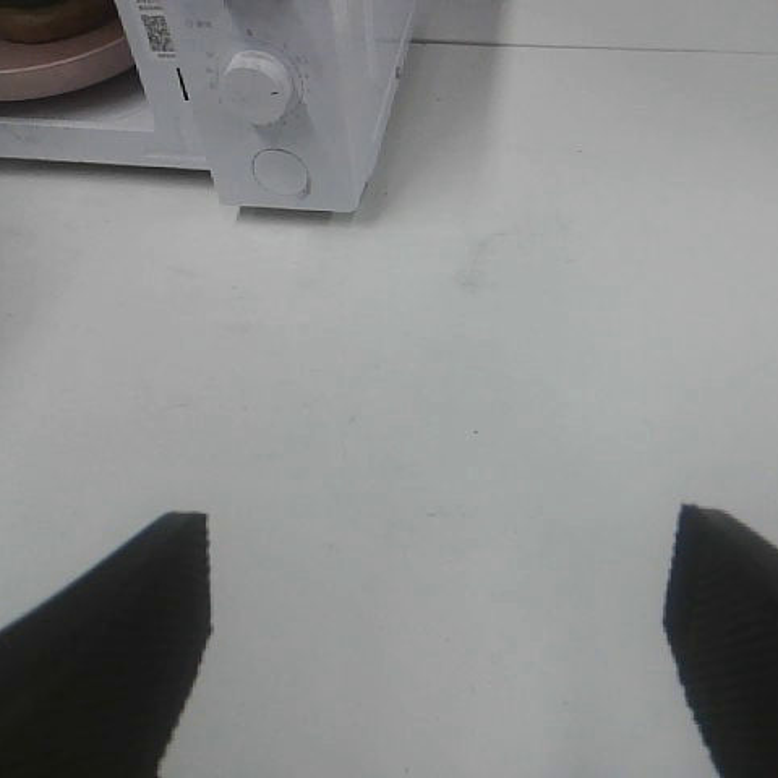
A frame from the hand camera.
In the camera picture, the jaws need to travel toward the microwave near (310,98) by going up.
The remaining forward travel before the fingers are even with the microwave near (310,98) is 38.3 cm.
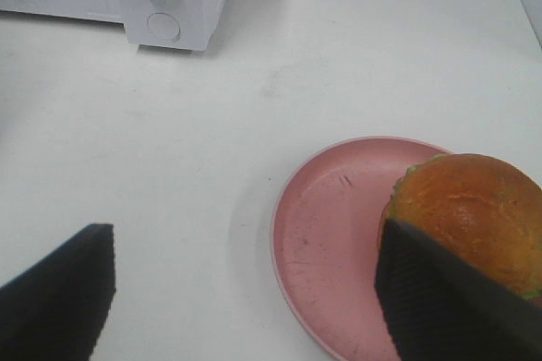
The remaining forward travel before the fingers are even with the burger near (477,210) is 14.3 cm.
